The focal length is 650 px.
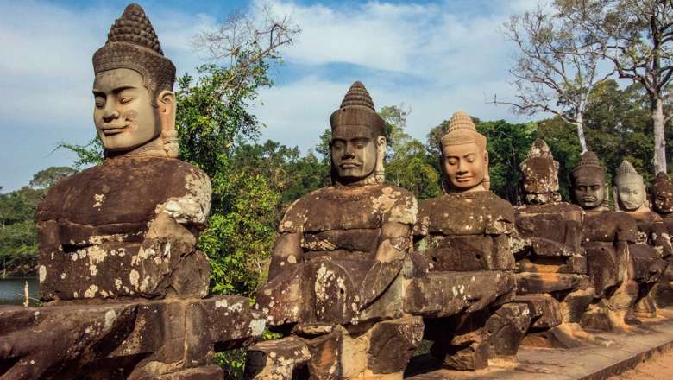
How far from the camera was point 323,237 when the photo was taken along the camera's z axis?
5773 millimetres

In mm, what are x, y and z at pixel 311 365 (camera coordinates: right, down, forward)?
(-196, 1349, 4973)

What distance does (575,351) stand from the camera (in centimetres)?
862

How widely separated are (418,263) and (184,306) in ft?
8.56

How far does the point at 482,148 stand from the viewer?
7664 mm

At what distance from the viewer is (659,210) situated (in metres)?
14.3

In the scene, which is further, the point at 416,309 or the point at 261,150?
the point at 261,150

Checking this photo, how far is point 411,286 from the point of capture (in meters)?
5.66

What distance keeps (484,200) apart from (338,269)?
9.43ft

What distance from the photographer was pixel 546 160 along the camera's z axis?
31.0ft

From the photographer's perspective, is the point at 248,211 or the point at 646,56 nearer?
the point at 248,211

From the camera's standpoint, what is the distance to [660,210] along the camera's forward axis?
14.3m

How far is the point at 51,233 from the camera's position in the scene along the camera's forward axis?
416cm

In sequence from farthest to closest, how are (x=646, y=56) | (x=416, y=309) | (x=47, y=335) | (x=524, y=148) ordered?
(x=524, y=148), (x=646, y=56), (x=416, y=309), (x=47, y=335)

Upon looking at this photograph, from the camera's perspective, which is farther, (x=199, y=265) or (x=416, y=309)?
(x=416, y=309)

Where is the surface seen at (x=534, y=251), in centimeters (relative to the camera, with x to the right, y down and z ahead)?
(274, 85, 895)

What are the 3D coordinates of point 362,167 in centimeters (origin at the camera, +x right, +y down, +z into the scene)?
(24, -20, 597)

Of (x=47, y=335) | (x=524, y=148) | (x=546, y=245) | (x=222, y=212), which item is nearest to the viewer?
(x=47, y=335)

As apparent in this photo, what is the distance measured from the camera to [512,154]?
108 ft

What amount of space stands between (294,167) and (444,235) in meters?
32.7

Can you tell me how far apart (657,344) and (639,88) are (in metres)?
40.9

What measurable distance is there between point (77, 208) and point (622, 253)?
900 cm

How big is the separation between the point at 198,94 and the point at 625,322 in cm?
818
